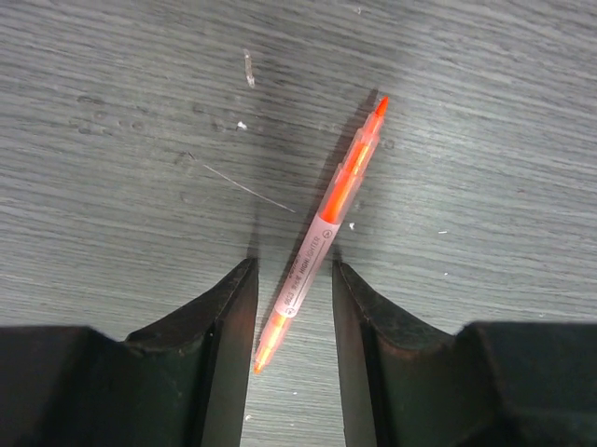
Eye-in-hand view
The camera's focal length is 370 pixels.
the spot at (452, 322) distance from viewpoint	171 mm
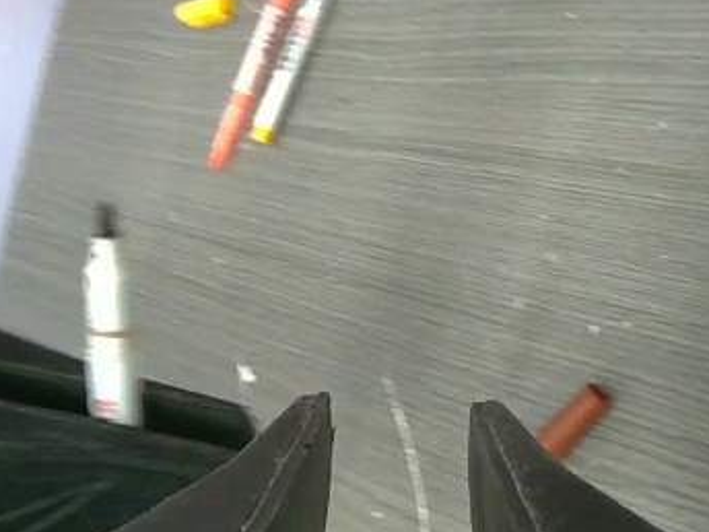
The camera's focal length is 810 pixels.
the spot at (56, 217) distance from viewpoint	592 mm
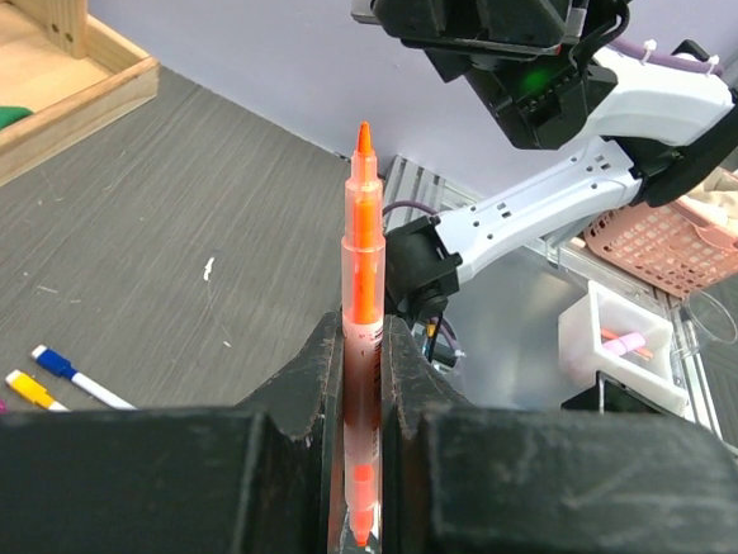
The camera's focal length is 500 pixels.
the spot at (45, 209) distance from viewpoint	498 mm
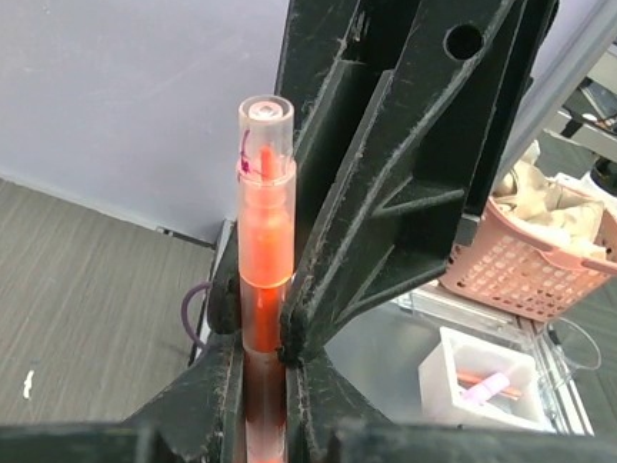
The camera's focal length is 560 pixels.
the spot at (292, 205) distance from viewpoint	96 mm
